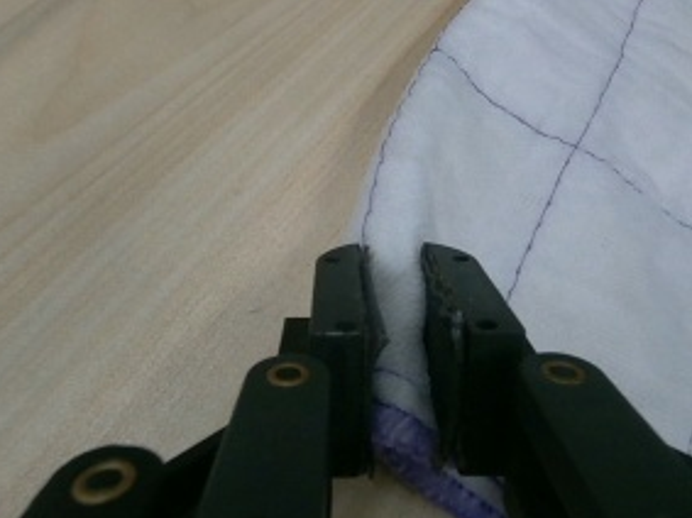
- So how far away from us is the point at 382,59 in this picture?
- Its depth is about 153 mm.
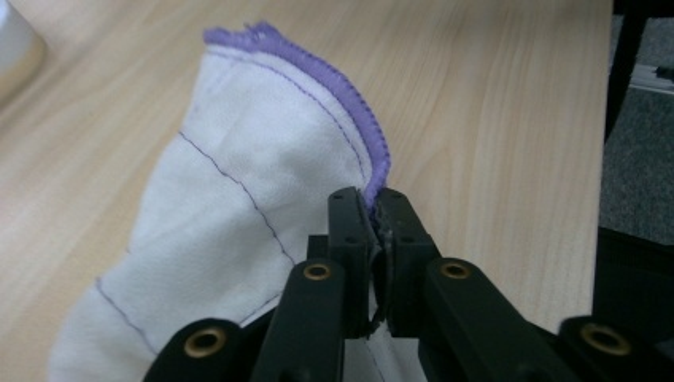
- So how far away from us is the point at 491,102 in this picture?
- Its depth is about 160 mm.
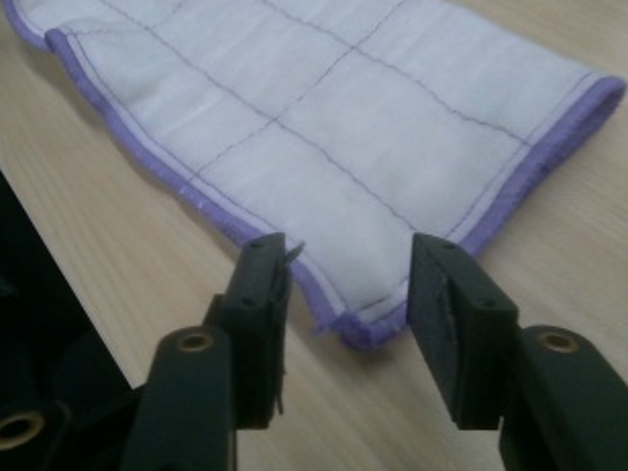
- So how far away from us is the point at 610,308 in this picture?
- Its depth is about 126 mm.
